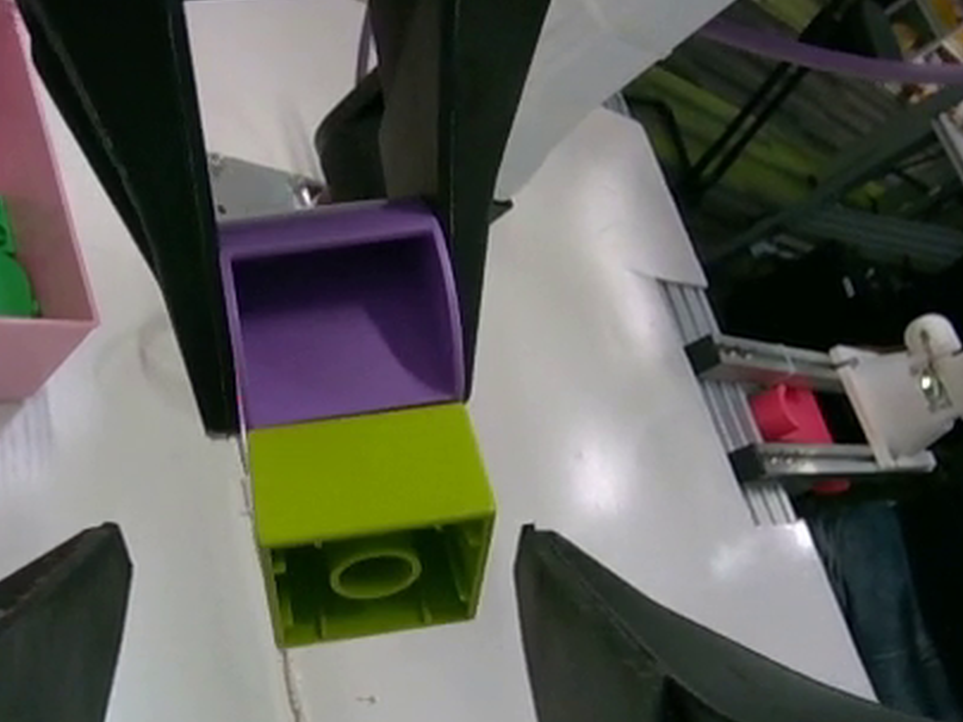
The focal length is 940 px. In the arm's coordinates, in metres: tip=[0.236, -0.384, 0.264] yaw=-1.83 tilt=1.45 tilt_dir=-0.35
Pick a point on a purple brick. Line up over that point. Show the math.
Purple brick: at (339, 315)
Going straight down, the gripper lands at: (317, 550)
Offset right in the picture ≈ -0.012 m (as if seen from straight overhead; perspective puts the point's pixel right of the landing spot)
Offset up in the picture ≈ 0.027 m
Picture right, in the arm's axes = (cos(yaw), sin(yaw)) = (cos(-1.83), sin(-1.83)) = (-0.256, -0.967)
Picture up, in the arm's axes = (-sin(yaw), cos(yaw)) = (0.967, -0.256)
Move = offset right · picture right + offset up · picture up = -0.012 · (-0.256, -0.967) + 0.027 · (0.967, -0.256) = (0.029, 0.005) m
New position = tip + move = (0.236, -0.384) + (0.029, 0.005) = (0.265, -0.379) m
Length of the move = √(0.029² + 0.005²) = 0.029 m
Lined up already (within 0.02 m)? 0.029 ≥ 0.02, so no
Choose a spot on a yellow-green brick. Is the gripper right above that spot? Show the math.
Yellow-green brick: at (370, 525)
Going straight down, the gripper lands at: (317, 550)
Offset right in the picture ≈ -0.009 m (as if seen from straight overhead; perspective puts the point's pixel right of the landing spot)
Offset up in the picture ≈ -0.009 m (as if seen from straight overhead; perspective puts the point's pixel above the landing spot)
Picture right, in the arm's axes = (cos(yaw), sin(yaw)) = (cos(-1.83), sin(-1.83)) = (-0.256, -0.967)
Picture up, in the arm's axes = (-sin(yaw), cos(yaw)) = (0.967, -0.256)
Move = offset right · picture right + offset up · picture up = -0.009 · (-0.256, -0.967) + (-0.009) · (0.967, -0.256) = (-0.006, 0.011) m
New position = tip + move = (0.236, -0.384) + (-0.006, 0.011) = (0.230, -0.373) m
Length of the move = √((-0.006)² + 0.011²) = 0.013 m
Lined up (within 0.02 m)? 0.013 < 0.02, so yes
